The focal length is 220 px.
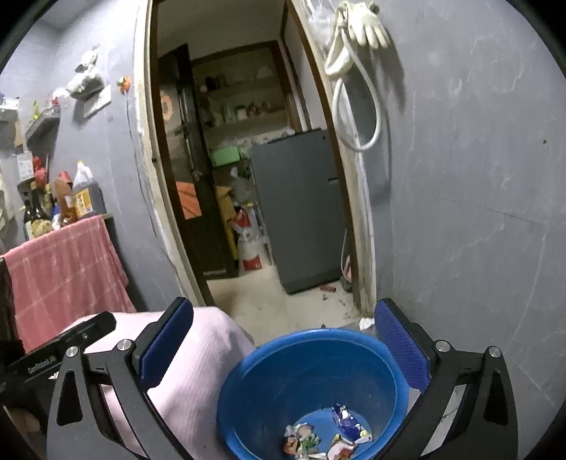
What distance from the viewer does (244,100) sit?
1.737 m

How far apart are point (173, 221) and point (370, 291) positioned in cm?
84.9

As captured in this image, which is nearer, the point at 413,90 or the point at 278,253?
the point at 413,90

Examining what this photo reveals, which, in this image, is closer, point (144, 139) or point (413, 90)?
point (413, 90)

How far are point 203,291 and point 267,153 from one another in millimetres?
716

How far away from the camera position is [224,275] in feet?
5.478

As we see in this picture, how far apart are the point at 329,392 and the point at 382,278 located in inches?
22.92

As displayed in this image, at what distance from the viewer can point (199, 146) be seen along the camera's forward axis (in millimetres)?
1425

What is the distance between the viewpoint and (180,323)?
0.092 m

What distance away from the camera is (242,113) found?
5.808 feet

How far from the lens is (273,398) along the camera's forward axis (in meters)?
0.339

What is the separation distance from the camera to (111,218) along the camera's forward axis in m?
0.678

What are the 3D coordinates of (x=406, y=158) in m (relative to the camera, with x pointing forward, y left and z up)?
(0.560, -0.389, 0.239)

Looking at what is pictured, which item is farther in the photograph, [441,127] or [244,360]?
[441,127]

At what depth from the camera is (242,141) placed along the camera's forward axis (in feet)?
6.032

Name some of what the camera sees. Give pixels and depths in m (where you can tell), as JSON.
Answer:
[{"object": "pink towel", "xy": [67, 276]}, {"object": "grey fridge", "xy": [301, 209], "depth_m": 1.117}, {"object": "blue plastic basin", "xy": [311, 382], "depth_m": 0.376}, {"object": "small white scrap", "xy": [366, 323], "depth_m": 0.850}]

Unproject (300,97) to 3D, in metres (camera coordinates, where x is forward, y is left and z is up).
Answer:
(1.576, -0.167, 1.176)

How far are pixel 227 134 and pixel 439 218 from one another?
1.841 m
